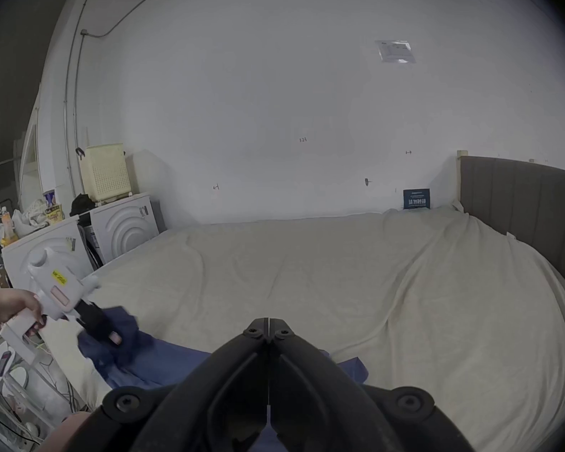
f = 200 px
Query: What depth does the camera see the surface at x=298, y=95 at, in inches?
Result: 40.9
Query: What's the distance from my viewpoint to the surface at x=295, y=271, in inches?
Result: 23.8
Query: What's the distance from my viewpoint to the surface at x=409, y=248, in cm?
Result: 60.1
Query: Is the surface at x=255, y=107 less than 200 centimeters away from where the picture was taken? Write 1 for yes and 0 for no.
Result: 1
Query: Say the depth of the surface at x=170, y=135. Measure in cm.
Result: 131.8
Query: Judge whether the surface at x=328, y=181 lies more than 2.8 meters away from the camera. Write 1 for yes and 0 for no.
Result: 0
